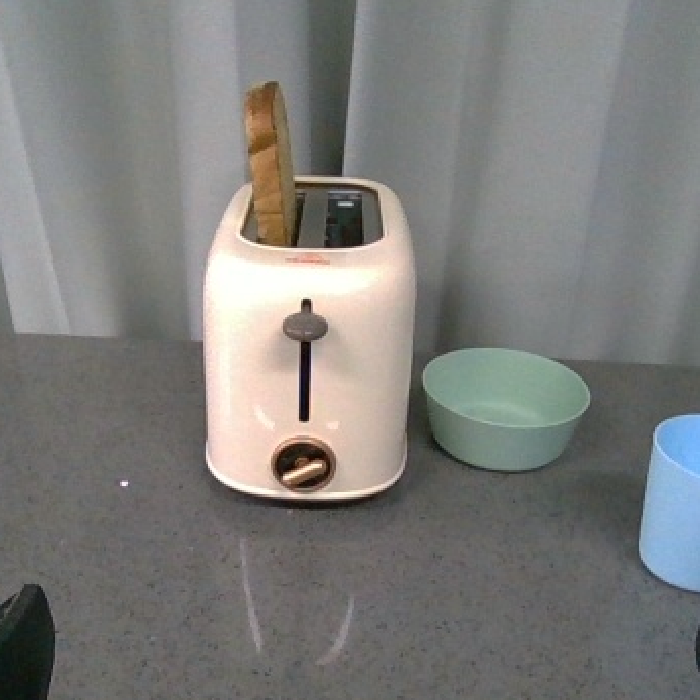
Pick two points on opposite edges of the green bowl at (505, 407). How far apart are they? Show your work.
Actual size ≈ 11.3 cm
Edge pixels: (428, 410), (587, 410)
Size in pixels = 587 − 428 = 159 px
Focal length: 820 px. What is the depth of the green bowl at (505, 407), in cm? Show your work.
Depth = focal length × actual size / size in pixels = 820 × 11.3 / 159 = 58.3 cm
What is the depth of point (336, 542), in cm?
50.5
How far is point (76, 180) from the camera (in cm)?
68.6
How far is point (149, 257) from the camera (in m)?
0.752
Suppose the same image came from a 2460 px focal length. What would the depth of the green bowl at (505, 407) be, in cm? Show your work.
Depth = focal length × actual size / size in pixels = 2460 × 11.3 / 159 = 174.8 cm
